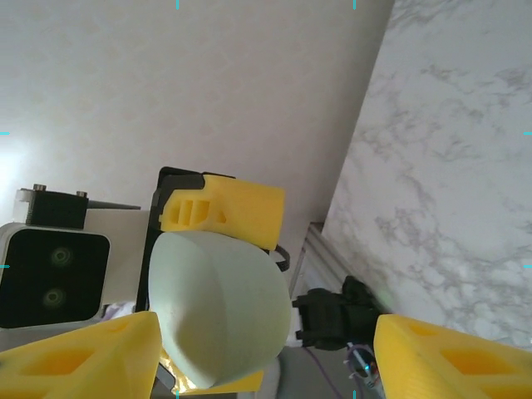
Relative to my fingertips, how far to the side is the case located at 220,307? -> left: 12 millimeters
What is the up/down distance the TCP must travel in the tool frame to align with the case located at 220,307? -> up: 11 millimeters
